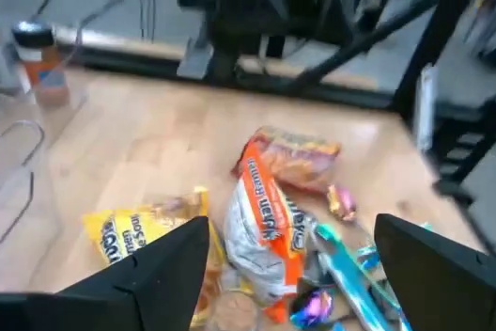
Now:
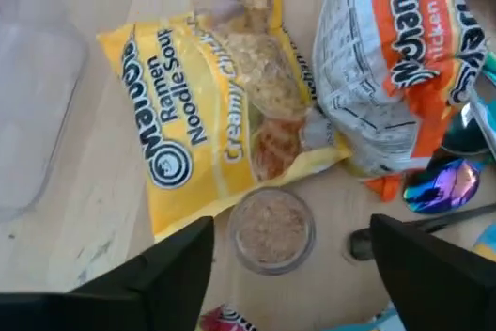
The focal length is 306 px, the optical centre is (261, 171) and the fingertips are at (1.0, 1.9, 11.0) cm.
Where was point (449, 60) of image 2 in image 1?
[288, 228]
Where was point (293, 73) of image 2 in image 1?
[214, 241]
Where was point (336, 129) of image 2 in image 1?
[240, 274]
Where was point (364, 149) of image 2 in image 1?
[257, 282]
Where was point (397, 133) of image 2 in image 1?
[273, 269]
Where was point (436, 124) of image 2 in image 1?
[291, 262]
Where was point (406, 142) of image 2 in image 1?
[278, 274]
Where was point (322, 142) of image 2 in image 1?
[233, 285]
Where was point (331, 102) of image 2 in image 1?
[234, 253]
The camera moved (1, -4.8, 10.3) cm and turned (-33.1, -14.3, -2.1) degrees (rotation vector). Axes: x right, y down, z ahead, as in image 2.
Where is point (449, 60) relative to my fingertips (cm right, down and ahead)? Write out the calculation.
In image 1: (288, 228)
Lens distortion: small
Corrected for the turn = (288, 228) rotated by (33.1, 14.3, 2.1) degrees = (376, 44)
Disparity in x = 376 - 449 = -73 px
Pixels from centre = 376 - 261 = 115 px
Depth = (focal length * move right - pixels from centre * move ahead) / disparity = (306 * 1 - 115 * 10.3) / (-73) = (306 - 1184.5) / (-73) = -878.5 / (-73) = 12.0 cm
Right of the camera = (x - centre x) * depth / focal length = (449 - 261) * 12.0 / 306 = 7.4 cm
Down from the camera = (y - centre y) * depth / focal length = (60 - 171) * 12.0 / 306 = -4.4 cm
From the fingertips = (right, down, depth) - fingertips = (7.4, -4.4, 12.0) - (1.0, 1.9, 11.0) = (6.4, -6.3, 1.0) cm
Is that point where the fingertips would close? no
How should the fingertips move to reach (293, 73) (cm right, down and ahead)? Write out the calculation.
In image 1: (214, 241)
Lens distortion: small
Corrected for the turn = (214, 241) rotated by (33.1, 14.3, 2.1) degrees = (294, 57)
Disparity in y = 57 - 73 = -16 px
Pixels from centre = 57 - 171 = -114 px
Depth = (focal length * move down - pixels from centre * move ahead) / disparity = (306 * (-4.8) - (-114) * 10.3) / (-16) = (-1468.8 - (-1174.2)) / (-16) = -294.6 / (-16) = 18.4 cm
Right of the camera = (x - centre x) * depth / focal length = (293 - 261) * 18.4 / 306 = 1.9 cm
Down from the camera = (y - centre y) * depth / focal length = (73 - 171) * 18.4 / 306 = -5.9 cm
From the fingertips = (right, down, depth) - fingertips = (1.9, -5.9, 18.4) - (1.0, 1.9, 11.0) = (0.9, -7.8, 7.4) cm
Is that point where the fingertips would close? no
